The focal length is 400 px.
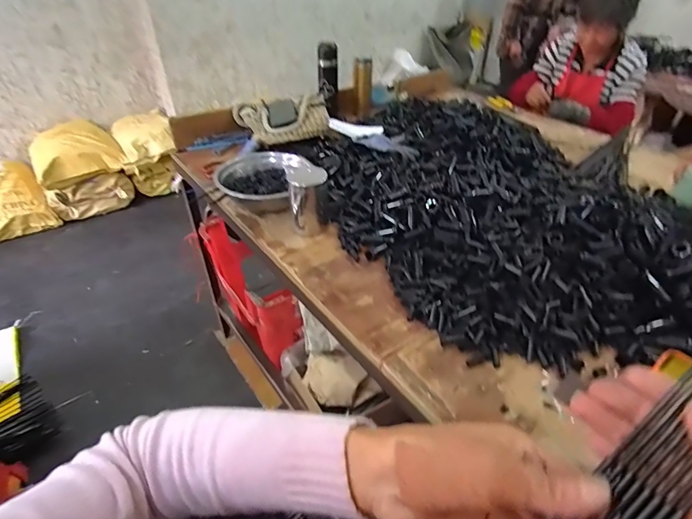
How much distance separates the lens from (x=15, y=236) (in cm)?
191.3

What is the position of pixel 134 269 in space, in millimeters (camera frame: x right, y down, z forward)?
(-930, 45, 1781)

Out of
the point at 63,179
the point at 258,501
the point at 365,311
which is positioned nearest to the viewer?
the point at 258,501

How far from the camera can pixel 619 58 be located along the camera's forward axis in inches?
53.06

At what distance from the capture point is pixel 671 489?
0.650 feet

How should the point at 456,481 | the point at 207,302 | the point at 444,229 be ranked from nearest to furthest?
the point at 456,481, the point at 444,229, the point at 207,302

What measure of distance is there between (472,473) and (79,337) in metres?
1.716

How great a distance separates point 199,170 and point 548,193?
828 mm

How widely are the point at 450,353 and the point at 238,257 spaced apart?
928 mm

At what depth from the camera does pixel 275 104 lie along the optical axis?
1.133 metres

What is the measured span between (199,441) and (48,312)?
165.1 cm

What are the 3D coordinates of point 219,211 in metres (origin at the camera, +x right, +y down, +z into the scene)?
(-0.281, -0.107, 0.894)

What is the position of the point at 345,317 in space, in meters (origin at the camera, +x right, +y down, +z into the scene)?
(0.000, 0.093, 0.642)

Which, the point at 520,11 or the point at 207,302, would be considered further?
the point at 520,11

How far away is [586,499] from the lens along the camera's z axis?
0.203m

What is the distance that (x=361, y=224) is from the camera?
793 millimetres

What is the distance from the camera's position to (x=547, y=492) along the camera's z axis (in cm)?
20.7

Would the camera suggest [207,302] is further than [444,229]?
Yes

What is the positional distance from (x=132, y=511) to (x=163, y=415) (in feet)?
0.231

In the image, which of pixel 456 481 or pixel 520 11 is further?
pixel 520 11

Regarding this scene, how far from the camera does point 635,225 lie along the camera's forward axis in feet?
2.213

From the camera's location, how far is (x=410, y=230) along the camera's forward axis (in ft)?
2.515

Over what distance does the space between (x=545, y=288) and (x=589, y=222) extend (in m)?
0.171
